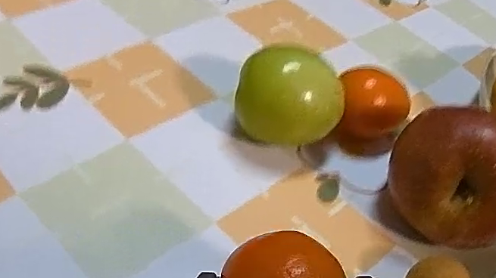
Q: Would nudging the camera leftward bring the dark red apple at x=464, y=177 closer to the middle of the view?
A: No.
Q: Assuming x increases rightward, does the dark red apple have a larger x-coordinate than the image's centre pixel?
A: Yes.
